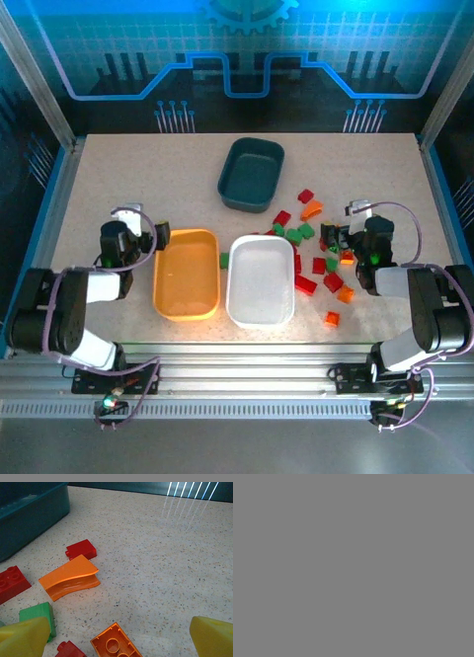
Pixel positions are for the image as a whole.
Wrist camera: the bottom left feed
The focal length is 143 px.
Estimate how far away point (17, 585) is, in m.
0.18
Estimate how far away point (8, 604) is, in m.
0.18
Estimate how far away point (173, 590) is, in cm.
20.0
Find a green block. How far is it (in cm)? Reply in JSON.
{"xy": [39, 609], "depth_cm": 16.1}
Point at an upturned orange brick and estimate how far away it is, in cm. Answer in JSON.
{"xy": [114, 644], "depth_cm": 13.6}
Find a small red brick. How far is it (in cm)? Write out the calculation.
Location: (80, 549)
Edges: (67, 557), (94, 547)
Size in the image = √((94 − 67)² + (557 − 547)²) = 29 px
Real size ≈ 4.5 cm
Distance = focal length × real size / size in the image = 143 × 4.5 / 29 = 22.2 cm
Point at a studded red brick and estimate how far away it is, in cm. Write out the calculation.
Location: (11, 578)
Edges: (2, 572), (16, 595)
Size in the image = √((16 − 2)² + (595 − 572)²) = 27 px
Real size ≈ 3.6 cm
Distance = focal length × real size / size in the image = 143 × 3.6 / 27 = 19.1 cm
